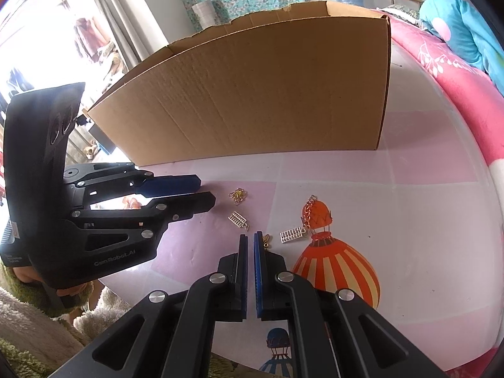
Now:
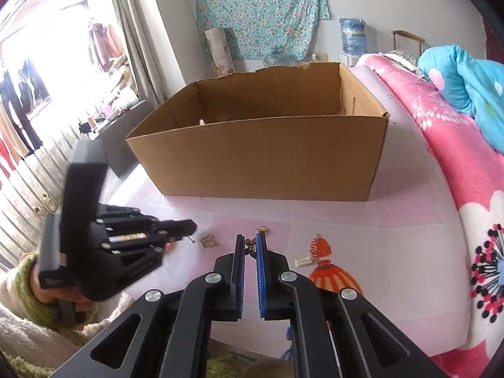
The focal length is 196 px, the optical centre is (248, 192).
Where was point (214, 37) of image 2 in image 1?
[202, 11]
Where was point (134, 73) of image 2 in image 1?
[124, 58]
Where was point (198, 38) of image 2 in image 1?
[186, 15]
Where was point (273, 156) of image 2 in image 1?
[237, 92]
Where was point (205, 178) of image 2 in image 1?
[169, 138]
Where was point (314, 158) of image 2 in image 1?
[293, 88]
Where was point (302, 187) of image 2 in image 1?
[286, 133]
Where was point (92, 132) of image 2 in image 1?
[88, 122]
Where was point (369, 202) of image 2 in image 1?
[381, 151]
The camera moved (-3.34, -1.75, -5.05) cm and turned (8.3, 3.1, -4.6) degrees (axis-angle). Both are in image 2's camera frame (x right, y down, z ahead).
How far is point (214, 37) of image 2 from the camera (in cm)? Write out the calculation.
Same point in image 1: (202, 11)
Lens distortion: too large to triangulate
Depth by eye: about 141.9 cm
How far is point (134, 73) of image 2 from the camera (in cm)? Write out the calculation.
Same point in image 1: (124, 58)
Lens distortion: too large to triangulate
Depth by eye: about 130.6 cm
